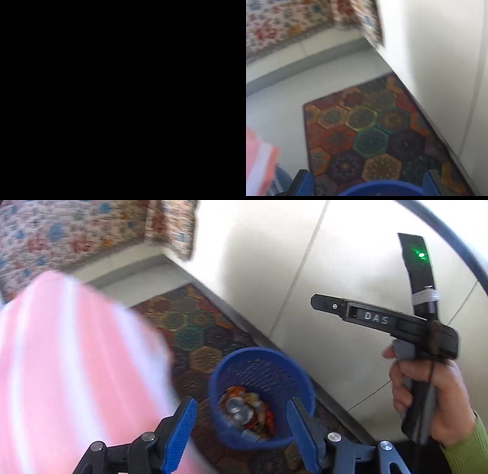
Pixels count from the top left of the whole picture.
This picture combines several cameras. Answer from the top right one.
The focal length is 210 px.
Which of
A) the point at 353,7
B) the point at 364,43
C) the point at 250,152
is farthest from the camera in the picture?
the point at 364,43

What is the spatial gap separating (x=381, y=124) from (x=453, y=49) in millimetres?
481

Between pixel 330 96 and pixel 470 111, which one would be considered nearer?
pixel 470 111

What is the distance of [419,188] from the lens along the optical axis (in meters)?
0.338

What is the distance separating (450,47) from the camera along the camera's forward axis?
38.2cm

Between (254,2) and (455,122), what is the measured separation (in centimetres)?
97.9

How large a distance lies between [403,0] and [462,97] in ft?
0.958

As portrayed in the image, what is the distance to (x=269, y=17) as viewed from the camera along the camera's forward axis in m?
0.883

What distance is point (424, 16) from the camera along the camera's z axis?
1.431 ft

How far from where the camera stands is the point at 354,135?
779 mm

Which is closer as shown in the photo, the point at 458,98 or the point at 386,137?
the point at 458,98

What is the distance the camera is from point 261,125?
36.28 inches

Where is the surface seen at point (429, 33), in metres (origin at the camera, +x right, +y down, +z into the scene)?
(0.144, -0.153, 0.448)

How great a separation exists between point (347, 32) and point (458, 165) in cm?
86.9

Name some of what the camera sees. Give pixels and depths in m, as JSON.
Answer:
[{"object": "floral cover", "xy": [251, 3], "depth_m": 0.799}]

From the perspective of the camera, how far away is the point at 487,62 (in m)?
0.288

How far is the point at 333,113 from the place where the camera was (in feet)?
2.903

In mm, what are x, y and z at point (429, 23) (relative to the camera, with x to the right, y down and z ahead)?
(139, -170, 427)
